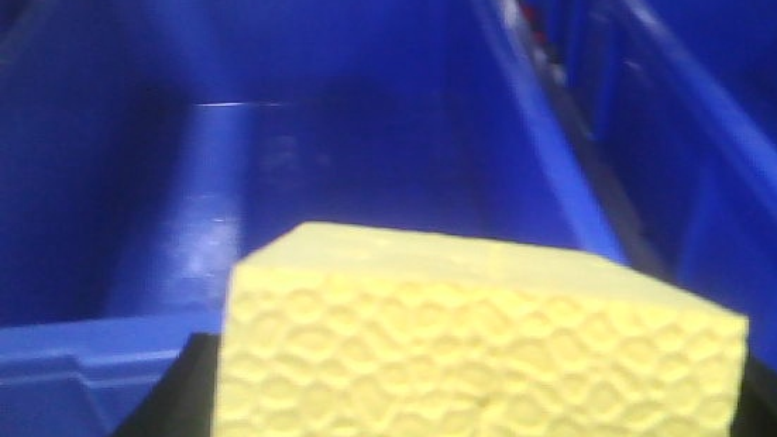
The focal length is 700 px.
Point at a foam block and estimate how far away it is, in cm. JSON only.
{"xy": [473, 402], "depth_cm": 7.9}
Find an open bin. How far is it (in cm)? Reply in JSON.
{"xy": [354, 30], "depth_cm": 70.5}
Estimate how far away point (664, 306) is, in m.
0.081
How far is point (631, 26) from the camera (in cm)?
53.0
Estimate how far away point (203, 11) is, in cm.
67.6
